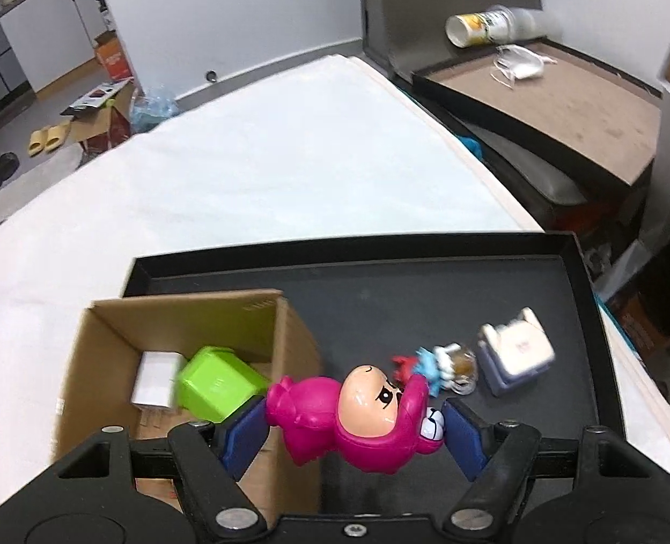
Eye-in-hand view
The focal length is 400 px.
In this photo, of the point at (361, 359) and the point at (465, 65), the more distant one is the point at (465, 65).
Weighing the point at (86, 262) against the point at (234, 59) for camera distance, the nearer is the point at (86, 262).
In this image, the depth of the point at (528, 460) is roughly 7.1 cm.
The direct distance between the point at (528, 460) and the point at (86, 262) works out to 48.9 cm.
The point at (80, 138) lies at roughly 124.1 cm from the camera.
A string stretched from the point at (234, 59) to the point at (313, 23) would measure 34.4 cm.
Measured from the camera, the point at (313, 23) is 139.3 cm away.
